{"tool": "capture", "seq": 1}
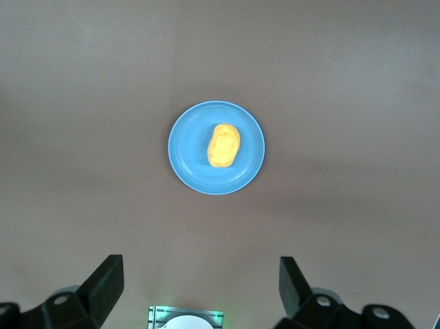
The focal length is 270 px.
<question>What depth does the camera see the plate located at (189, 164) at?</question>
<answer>The plate located at (189, 164) appears at a camera distance of 22.3 inches.</answer>
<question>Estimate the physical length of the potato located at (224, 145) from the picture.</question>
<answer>A ruler laid along the potato located at (224, 145) would read about 3.5 inches.</answer>
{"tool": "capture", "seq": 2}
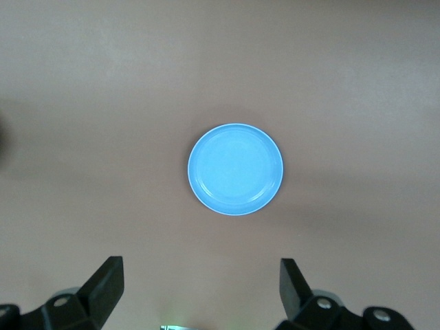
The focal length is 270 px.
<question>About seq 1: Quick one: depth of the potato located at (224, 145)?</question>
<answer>The distance from the camera to the potato located at (224, 145) is 20.0 inches.</answer>
